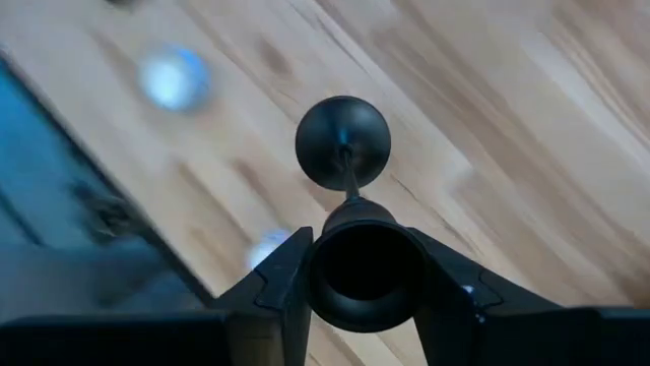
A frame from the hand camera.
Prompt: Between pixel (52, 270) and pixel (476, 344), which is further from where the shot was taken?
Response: pixel (52, 270)

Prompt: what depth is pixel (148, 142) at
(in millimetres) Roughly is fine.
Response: about 385 mm

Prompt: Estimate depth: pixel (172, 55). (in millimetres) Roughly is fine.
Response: about 320 mm

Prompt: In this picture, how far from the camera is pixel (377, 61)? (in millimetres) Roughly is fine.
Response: about 297 mm

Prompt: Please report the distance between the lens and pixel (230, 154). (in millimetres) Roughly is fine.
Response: about 356 mm

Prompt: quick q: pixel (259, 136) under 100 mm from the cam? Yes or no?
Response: no

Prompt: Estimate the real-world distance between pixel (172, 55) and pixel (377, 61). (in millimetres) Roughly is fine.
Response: about 199 mm

